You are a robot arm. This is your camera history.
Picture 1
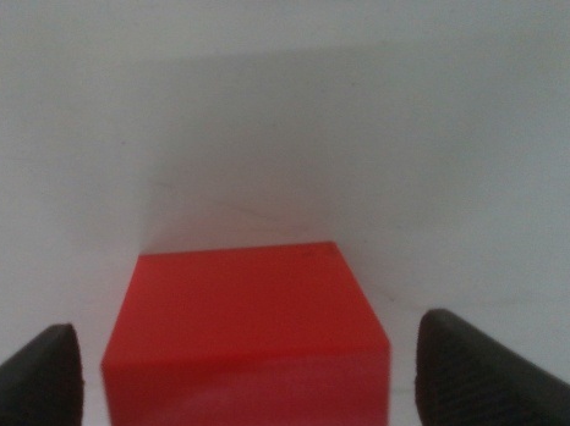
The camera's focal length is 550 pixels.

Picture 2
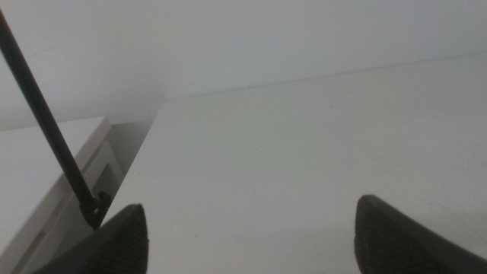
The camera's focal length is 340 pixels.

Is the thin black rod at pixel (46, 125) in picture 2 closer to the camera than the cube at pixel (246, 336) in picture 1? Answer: No
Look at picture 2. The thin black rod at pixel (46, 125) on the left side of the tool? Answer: Yes
